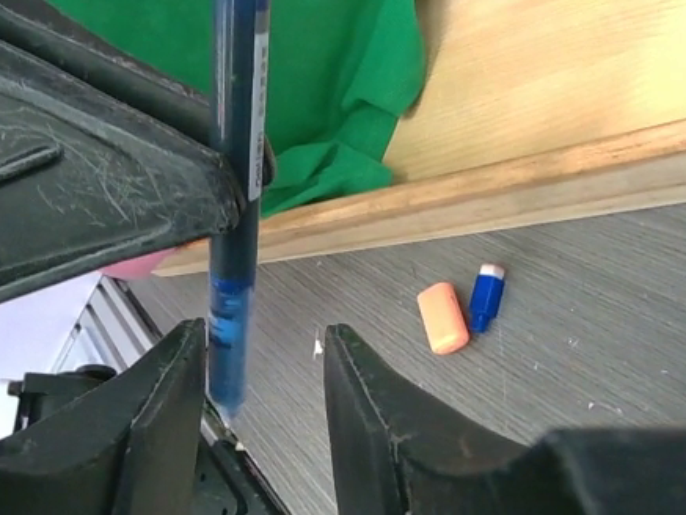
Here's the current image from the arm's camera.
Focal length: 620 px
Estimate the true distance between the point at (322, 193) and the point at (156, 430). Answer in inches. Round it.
Approx. 14 inches.

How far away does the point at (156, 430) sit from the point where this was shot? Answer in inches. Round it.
Approx. 3 inches.

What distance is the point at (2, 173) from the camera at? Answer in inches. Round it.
Approx. 5 inches.

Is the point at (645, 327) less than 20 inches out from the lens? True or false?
True.

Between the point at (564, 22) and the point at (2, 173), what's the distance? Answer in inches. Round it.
Approx. 15 inches.

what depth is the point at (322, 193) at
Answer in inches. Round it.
Approx. 17 inches.

